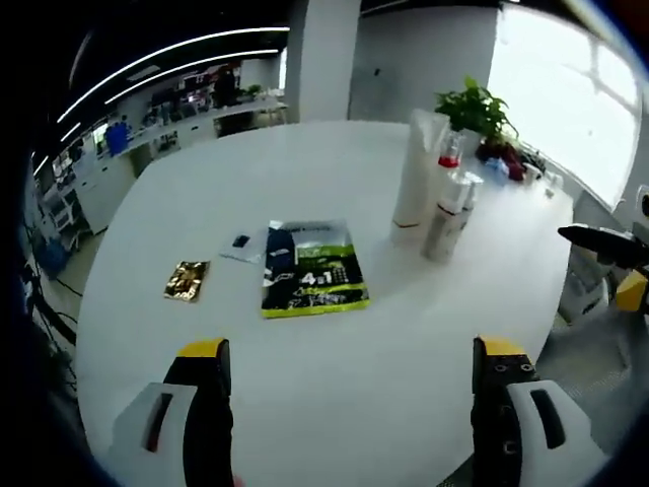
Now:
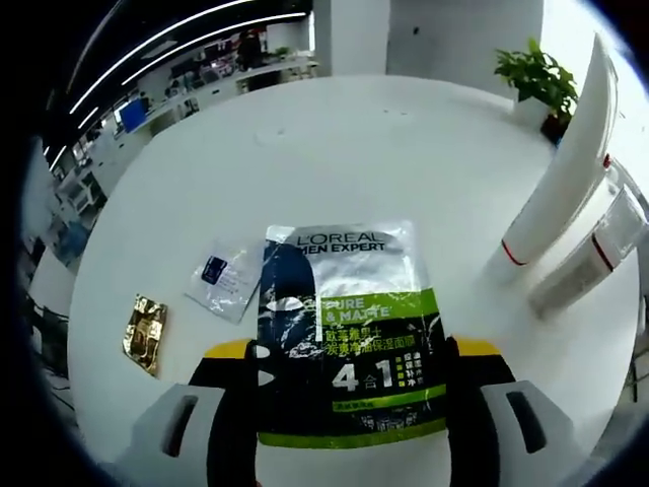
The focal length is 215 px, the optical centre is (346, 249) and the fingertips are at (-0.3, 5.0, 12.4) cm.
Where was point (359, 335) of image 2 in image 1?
[315, 261]
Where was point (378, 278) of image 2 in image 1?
[326, 241]
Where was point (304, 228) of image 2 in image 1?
[289, 222]
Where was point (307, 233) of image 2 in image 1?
[291, 224]
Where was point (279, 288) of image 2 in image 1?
[276, 246]
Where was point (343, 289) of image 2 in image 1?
[309, 245]
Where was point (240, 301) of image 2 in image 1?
[257, 254]
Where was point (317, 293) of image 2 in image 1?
[296, 247]
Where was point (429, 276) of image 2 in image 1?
[352, 240]
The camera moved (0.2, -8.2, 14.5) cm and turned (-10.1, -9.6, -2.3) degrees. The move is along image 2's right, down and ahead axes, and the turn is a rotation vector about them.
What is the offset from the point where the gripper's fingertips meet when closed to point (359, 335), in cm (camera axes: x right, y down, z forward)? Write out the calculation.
In image 1: (315, 261)
Lens distortion: small
Corrected for the turn = (315, 261) rotated by (10.1, 9.6, 2.3) degrees = (352, 222)
Shift in y = 222 - 335 = -113 px
Pixels from centre = 222 - 249 = -27 px
Depth = (focal length · move down - pixels from centre · move ahead) / shift = (215 · (-8.2) - (-27) · 14.5) / (-113) = (-1763 - (-391.5)) / (-113) = -1371.5 / (-113) = 12.1 cm
Right of the camera ≈ 0.8 cm
Down from the camera ≈ 5.1 cm
From the fingertips = (right, down, depth) - fingertips = (0.8, 5.1, 12.1) - (-0.3, 5.0, 12.4) = (1.1, 0.1, -0.3) cm
Is that point where the fingertips would close? yes
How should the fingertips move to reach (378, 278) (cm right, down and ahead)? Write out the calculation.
In image 1: (326, 241)
Lens distortion: small
Corrected for the turn = (326, 241) rotated by (10.1, 9.6, 2.3) degrees = (363, 202)
Shift in y = 202 - 278 = -76 px
Pixels from centre = 202 - 249 = -47 px
Depth = (focal length · move down - pixels from centre · move ahead) / shift = (215 · (-8.2) - (-47) · 14.5) / (-76) = (-1763 - (-681.5)) / (-76) = -1081.5 / (-76) = 14.2 cm
Right of the camera = (x - centre x) · depth / focal length = (378 - 346) · 14.2 / 215 = 2.1 cm
Down from the camera = (y - centre y) · depth / focal length = (278 - 249) · 14.2 / 215 = 1.9 cm
From the fingertips = (right, down, depth) - fingertips = (2.1, 1.9, 14.2) - (-0.3, 5.0, 12.4) = (2.4, -3.1, 1.8) cm
Is that point where the fingertips would close? no
